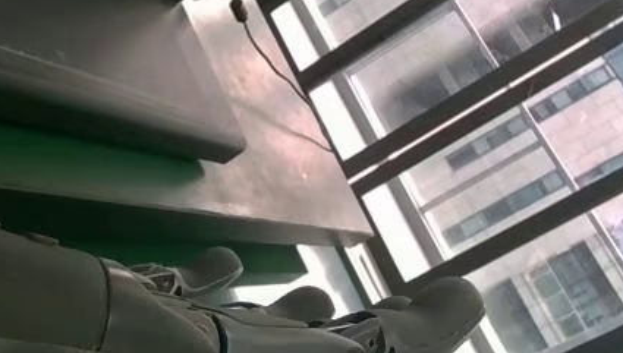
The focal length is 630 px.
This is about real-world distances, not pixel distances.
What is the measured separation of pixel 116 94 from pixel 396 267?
2698 millimetres

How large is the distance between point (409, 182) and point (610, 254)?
90.3cm

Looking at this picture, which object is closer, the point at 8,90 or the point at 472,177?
the point at 8,90

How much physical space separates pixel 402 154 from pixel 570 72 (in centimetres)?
82.6

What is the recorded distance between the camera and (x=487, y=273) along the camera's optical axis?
2.771m

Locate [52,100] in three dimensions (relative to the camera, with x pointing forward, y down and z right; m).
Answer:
(0.317, -0.039, -0.132)

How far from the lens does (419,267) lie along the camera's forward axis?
2.918 m

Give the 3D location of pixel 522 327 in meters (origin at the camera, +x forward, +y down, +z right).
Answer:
(2.683, 0.629, 0.884)

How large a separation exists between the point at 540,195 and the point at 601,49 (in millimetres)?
670

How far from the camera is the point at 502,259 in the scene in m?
2.750

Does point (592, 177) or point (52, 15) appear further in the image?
point (592, 177)

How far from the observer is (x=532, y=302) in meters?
2.672

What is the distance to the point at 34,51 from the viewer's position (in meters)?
0.313

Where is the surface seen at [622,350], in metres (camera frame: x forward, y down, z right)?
(2.484, 0.674, 1.206)

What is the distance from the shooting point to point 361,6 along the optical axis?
127.00 inches

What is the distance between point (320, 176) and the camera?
717 mm

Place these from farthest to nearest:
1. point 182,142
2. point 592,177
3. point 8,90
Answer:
point 592,177, point 182,142, point 8,90

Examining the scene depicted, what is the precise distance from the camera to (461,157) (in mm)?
2880

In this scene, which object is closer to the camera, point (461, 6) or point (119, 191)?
point (119, 191)

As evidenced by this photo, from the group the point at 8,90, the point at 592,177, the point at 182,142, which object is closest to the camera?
the point at 8,90

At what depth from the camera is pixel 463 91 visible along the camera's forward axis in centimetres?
287.1

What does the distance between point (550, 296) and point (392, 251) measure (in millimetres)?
718

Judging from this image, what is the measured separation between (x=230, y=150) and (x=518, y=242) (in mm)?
2453
